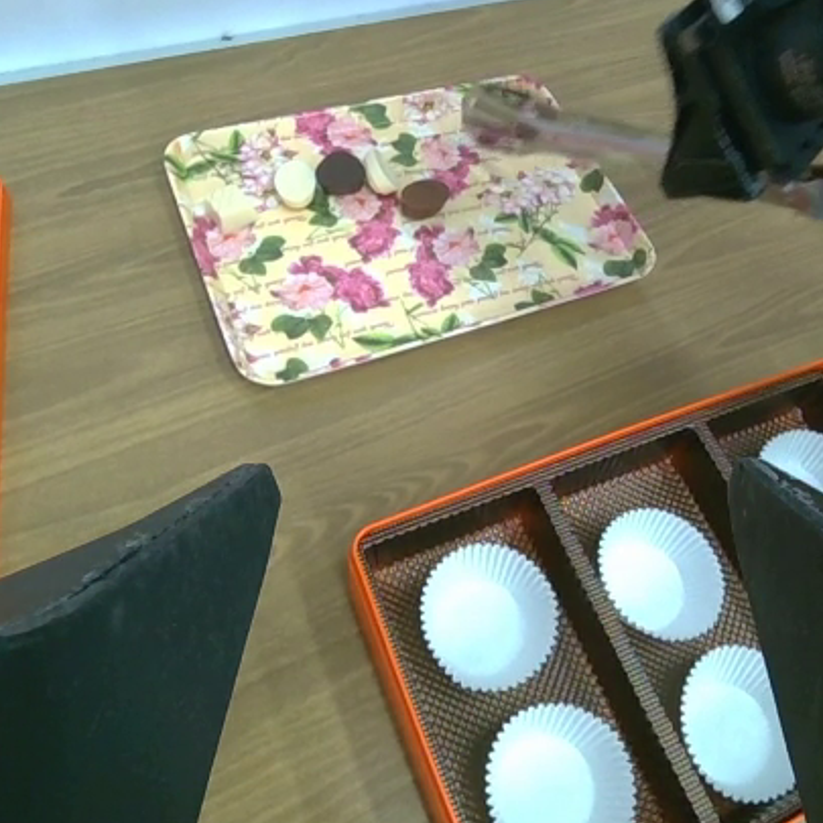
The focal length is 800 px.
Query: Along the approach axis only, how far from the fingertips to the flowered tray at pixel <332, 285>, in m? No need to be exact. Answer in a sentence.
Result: Ignoring sideways offset, the flowered tray at pixel <332, 285> is ahead of the fingertips along the gripper's axis by 0.30 metres.
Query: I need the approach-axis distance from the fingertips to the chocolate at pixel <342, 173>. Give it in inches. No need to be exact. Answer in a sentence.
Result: The chocolate at pixel <342, 173> lies ahead of the gripper tips, along the gripper axis, by 15 inches.
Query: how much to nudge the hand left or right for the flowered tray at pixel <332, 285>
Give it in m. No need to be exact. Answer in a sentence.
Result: The left-right offset of the flowered tray at pixel <332, 285> with respect to the end effector is 0.11 metres to the left.
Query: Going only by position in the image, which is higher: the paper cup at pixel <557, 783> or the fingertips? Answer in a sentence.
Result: In the image, the fingertips appear higher than the paper cup at pixel <557, 783>.
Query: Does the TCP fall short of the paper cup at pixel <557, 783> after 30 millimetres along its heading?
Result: Nope.
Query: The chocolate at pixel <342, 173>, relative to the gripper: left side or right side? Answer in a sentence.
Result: Aligning the TCP with the chocolate at pixel <342, 173> requires a shift to the left.
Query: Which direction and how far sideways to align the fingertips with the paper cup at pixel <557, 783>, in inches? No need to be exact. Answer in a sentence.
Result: Taken left-right from the claw, the paper cup at pixel <557, 783> is located 1 inch to the right.
